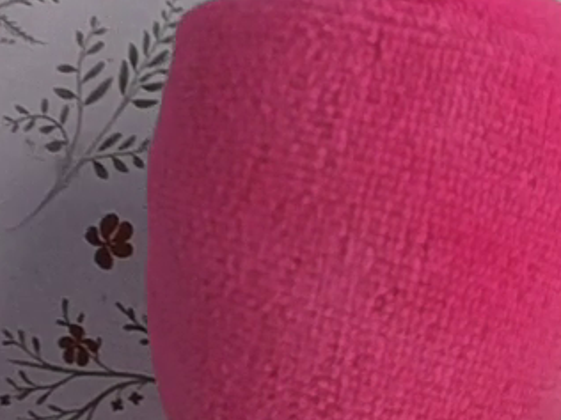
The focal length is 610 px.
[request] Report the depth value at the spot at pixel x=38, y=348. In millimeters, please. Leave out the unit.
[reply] 184
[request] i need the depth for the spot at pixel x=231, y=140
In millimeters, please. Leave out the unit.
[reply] 61
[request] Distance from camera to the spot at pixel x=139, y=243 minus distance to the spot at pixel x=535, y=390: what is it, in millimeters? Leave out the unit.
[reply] 134
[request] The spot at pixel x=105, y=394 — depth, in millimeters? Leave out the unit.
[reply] 182
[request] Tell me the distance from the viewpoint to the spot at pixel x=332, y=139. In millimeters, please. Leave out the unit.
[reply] 55
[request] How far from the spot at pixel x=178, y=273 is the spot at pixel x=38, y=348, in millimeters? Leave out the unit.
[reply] 141
